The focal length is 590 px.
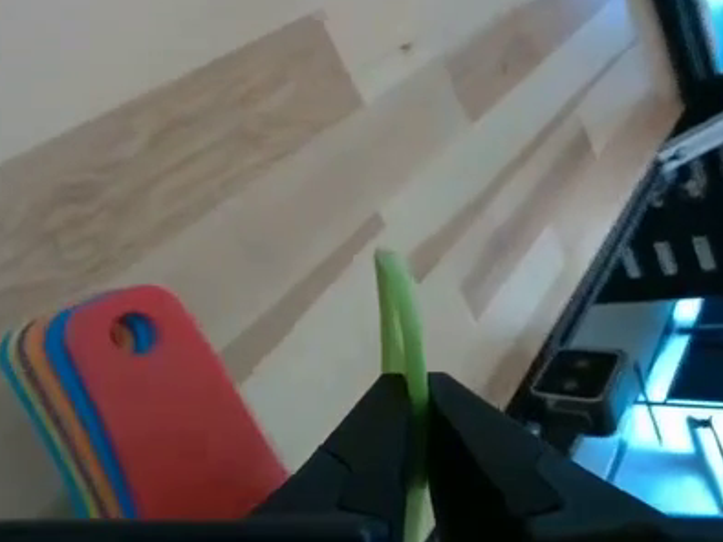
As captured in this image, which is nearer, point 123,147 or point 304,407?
point 123,147

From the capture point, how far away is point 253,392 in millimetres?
227

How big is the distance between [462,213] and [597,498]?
0.293 metres

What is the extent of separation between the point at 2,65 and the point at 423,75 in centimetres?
21.6

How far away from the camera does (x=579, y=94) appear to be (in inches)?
18.40

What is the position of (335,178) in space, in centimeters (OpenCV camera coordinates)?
(-1.2, -4.2, 27.4)

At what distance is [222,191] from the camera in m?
0.227

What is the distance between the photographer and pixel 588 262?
44.9 centimetres

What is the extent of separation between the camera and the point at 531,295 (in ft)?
1.273

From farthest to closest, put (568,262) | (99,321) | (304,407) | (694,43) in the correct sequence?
(694,43) > (568,262) > (304,407) > (99,321)

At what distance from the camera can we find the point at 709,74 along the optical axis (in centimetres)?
61.8

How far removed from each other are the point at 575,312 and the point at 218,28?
11.86 inches

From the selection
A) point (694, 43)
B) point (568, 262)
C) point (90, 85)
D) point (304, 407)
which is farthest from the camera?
point (694, 43)

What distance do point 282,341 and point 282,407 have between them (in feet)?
0.087

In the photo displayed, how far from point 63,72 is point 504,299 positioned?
0.268 metres

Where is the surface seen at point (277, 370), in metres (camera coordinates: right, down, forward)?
(-0.034, 0.040, 0.237)

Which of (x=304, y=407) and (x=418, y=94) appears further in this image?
(x=418, y=94)

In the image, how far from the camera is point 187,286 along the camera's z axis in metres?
0.211

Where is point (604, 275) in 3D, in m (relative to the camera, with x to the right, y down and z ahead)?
(0.185, 0.004, 0.452)

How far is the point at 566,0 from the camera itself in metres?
0.469

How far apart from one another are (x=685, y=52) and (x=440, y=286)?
471 millimetres

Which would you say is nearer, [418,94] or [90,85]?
[90,85]

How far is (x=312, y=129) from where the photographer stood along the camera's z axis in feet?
0.874
